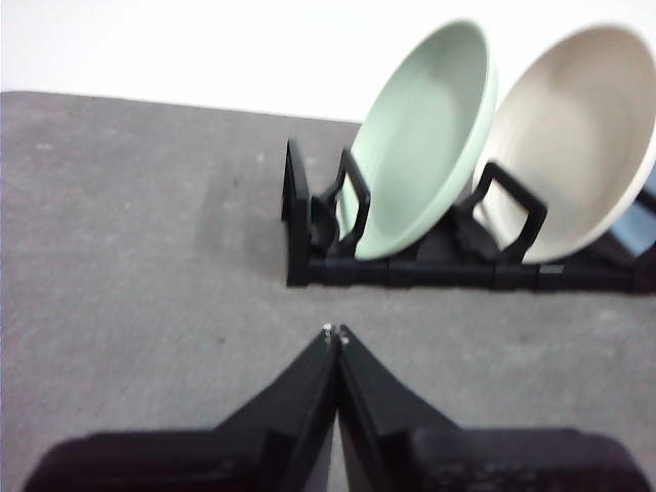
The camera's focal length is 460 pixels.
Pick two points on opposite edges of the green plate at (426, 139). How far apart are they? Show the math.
Physical span: about 18.2 cm
Opposite edges: (357, 252), (482, 33)
Apparent span = sqrt((482 - 357)^2 + (252 - 33)^2) = 252 px
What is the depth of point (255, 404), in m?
0.087
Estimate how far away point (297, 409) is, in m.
0.085
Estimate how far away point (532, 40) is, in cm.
77.3
